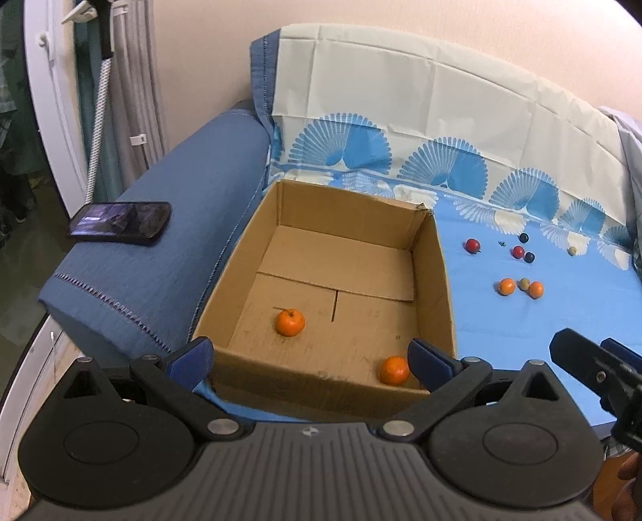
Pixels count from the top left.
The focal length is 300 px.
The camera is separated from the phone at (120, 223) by 0.331 meters.
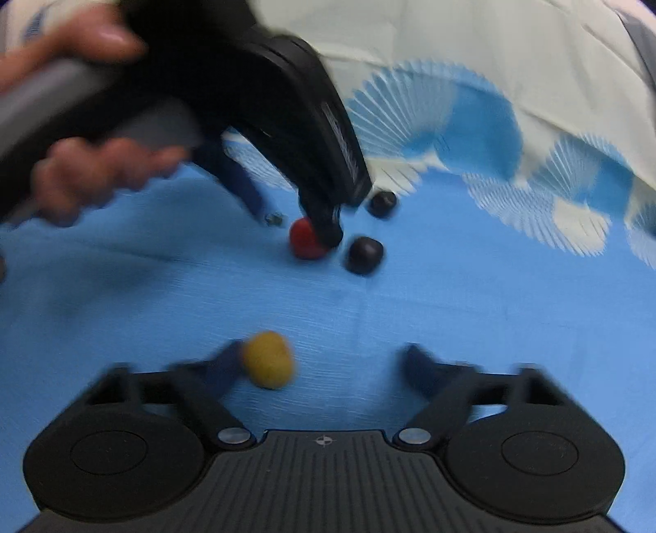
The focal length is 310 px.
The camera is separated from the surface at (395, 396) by 0.142 meters.
